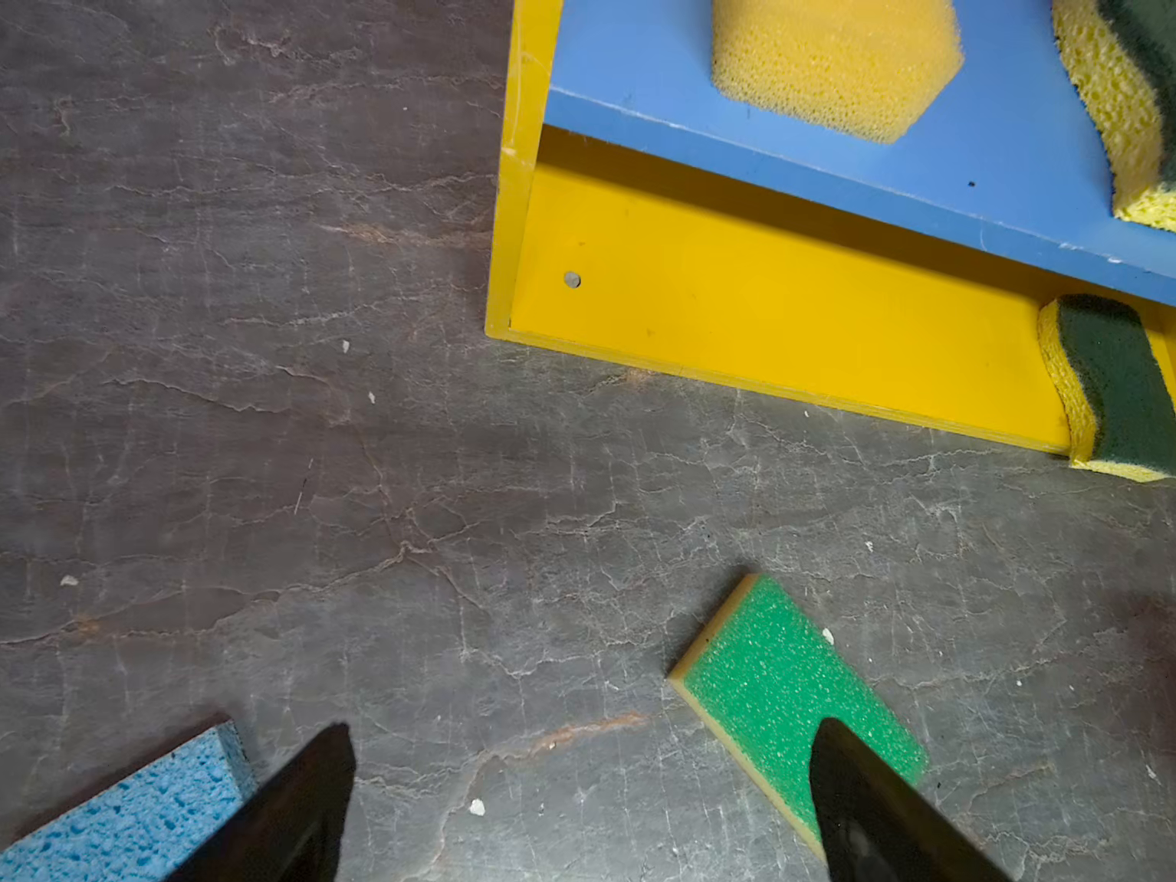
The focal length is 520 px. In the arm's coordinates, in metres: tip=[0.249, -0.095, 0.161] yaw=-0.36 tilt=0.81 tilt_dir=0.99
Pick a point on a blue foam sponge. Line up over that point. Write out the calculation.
Blue foam sponge: at (99, 857)
Spot straight below the gripper: (504, 683)
Gap right in the picture ≈ -0.138 m
Gap up in the picture ≈ -0.050 m
Picture right, in the arm's axes = (cos(yaw), sin(yaw)) = (cos(-0.36), sin(-0.36)) = (0.936, -0.352)
Picture up, in the arm's axes = (-sin(yaw), cos(yaw)) = (0.352, 0.936)
Move = gap right × picture right + gap up × picture up = -0.138 × (0.936, -0.352) + (-0.050) × (0.352, 0.936) = (-0.147, 0.002) m
New position = tip + move = (0.249, -0.095) + (-0.147, 0.002) = (0.102, -0.093) m
Length of the move = √((-0.147)² + 0.002²) = 0.147 m
Already lined up (within 0.02 m)? 0.147 ≥ 0.02, so no
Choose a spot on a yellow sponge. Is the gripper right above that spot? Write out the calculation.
Yellow sponge: at (850, 65)
Spot straight below the gripper: (504, 683)
Gap right in the picture ≈ 0.079 m
Gap up in the picture ≈ 0.169 m
Picture right, in the arm's axes = (cos(yaw), sin(yaw)) = (cos(-0.36), sin(-0.36)) = (0.936, -0.352)
Picture up, in the arm's axes = (-sin(yaw), cos(yaw)) = (0.352, 0.936)
Move = gap right × picture right + gap up × picture up = 0.079 × (0.936, -0.352) + 0.169 × (0.352, 0.936) = (0.133, 0.130) m
New position = tip + move = (0.249, -0.095) + (0.133, 0.130) = (0.382, 0.035) m
Length of the move = √(0.133² + 0.130²) = 0.186 m
Lined up (within 0.02 m)? 0.186 ≥ 0.02, so no
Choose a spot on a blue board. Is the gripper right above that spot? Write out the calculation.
Blue board: at (1009, 136)
Spot straight below the gripper: (504, 683)
Gap right in the picture ≈ 0.165 m
Gap up in the picture ≈ 0.185 m
Picture right, in the arm's axes = (cos(yaw), sin(yaw)) = (cos(-0.36), sin(-0.36)) = (0.936, -0.352)
Picture up, in the arm's axes = (-sin(yaw), cos(yaw)) = (0.352, 0.936)
Move = gap right × picture right + gap up × picture up = 0.165 × (0.936, -0.352) + 0.185 × (0.352, 0.936) = (0.220, 0.115) m
New position = tip + move = (0.249, -0.095) + (0.220, 0.115) = (0.469, 0.020) m
Length of the move = √(0.220² + 0.115²) = 0.248 m
Lined up (within 0.02 m)? 0.248 ≥ 0.02, so no
